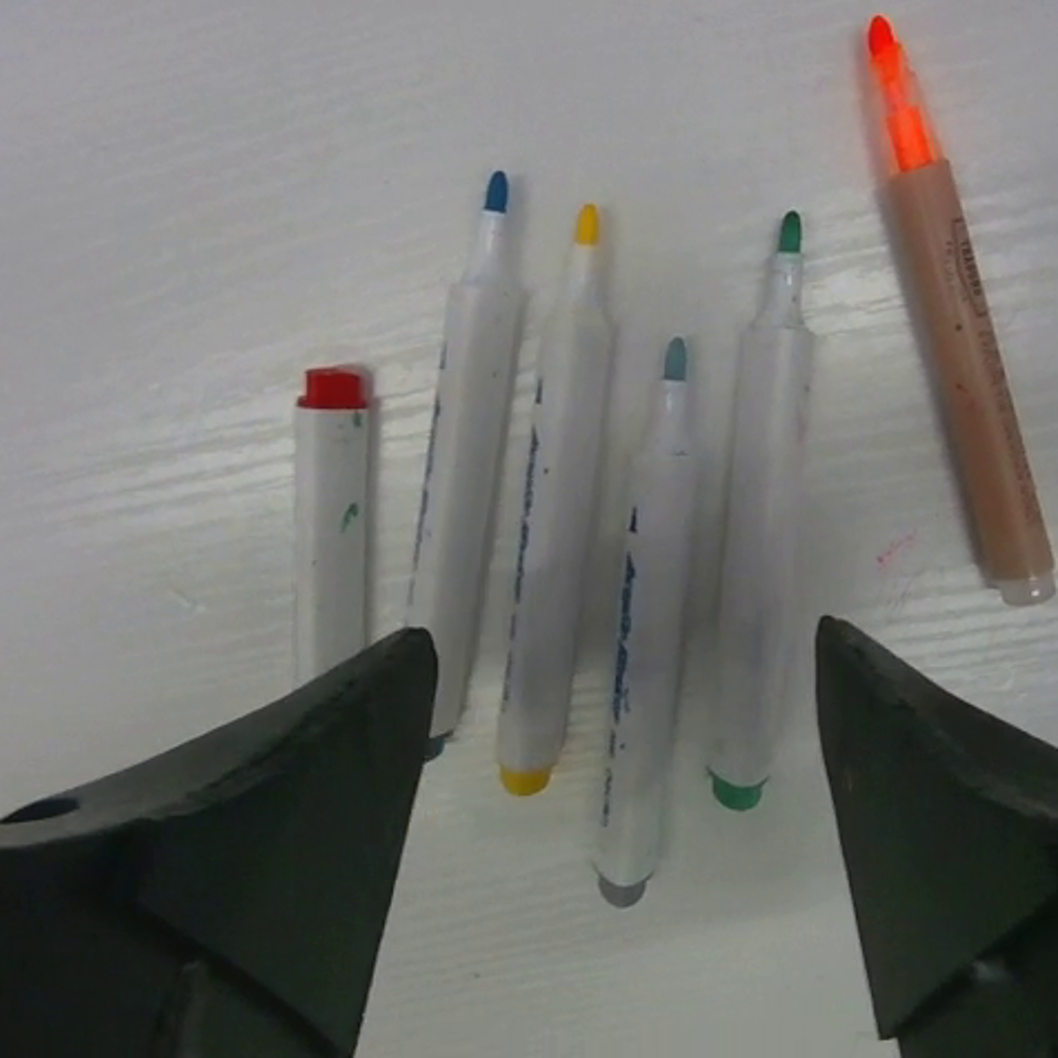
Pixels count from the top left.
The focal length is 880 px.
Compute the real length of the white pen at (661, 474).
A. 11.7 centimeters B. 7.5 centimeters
A
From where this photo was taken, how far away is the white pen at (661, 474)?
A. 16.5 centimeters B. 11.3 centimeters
A
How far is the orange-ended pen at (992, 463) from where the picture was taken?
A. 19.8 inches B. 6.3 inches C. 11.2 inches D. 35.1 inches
B
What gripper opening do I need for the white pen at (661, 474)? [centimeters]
1.2 centimeters
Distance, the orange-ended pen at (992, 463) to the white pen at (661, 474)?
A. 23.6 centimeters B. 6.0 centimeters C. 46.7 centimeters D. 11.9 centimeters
B
